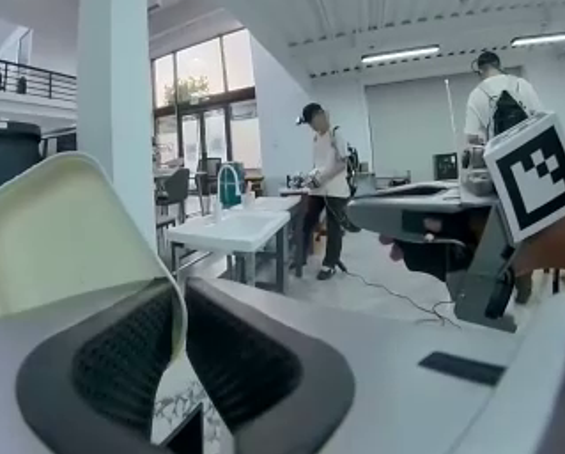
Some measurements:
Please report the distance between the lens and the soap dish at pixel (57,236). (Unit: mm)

about 95 mm

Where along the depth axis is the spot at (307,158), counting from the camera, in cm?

about 555.9 cm

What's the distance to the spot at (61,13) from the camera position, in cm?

about 310.4 cm

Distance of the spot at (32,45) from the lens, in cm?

about 295.0 cm

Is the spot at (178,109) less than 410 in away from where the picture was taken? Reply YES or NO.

YES

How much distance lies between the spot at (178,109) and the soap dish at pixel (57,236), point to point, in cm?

about 651.9 cm

